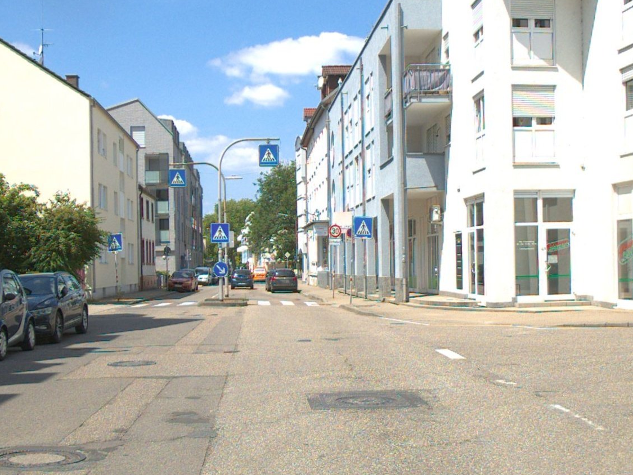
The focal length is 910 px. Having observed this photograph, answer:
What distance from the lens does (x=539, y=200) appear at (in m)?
27.4

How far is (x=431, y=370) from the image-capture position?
12686mm

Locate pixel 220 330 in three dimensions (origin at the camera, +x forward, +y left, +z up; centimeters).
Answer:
(2142, 228, -209)

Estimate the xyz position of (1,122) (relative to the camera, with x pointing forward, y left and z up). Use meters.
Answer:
(44.96, 15.66, 5.41)

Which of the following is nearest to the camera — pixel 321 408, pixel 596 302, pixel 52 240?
pixel 321 408

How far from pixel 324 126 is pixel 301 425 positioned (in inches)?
2026

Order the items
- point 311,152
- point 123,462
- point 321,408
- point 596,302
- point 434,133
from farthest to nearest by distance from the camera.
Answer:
point 311,152, point 434,133, point 596,302, point 321,408, point 123,462

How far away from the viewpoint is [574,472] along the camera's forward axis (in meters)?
6.63

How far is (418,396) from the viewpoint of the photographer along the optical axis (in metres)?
10.4

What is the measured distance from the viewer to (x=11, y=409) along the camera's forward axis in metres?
10.0

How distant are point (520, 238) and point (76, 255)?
71.5 ft

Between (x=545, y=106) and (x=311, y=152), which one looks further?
(x=311, y=152)

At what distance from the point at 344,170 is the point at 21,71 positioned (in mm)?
17284

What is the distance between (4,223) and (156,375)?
1213 inches

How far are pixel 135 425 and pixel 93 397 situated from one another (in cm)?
210

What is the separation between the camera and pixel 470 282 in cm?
3028

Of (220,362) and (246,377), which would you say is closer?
(246,377)

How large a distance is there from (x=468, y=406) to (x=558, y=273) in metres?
18.8

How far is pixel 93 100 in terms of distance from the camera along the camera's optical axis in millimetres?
45198

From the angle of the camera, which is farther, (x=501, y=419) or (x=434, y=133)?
(x=434, y=133)

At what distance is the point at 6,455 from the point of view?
24.0 feet

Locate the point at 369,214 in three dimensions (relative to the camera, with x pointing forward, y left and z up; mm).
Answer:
(40181, -2354, 980)

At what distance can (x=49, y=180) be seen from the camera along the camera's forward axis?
148 ft
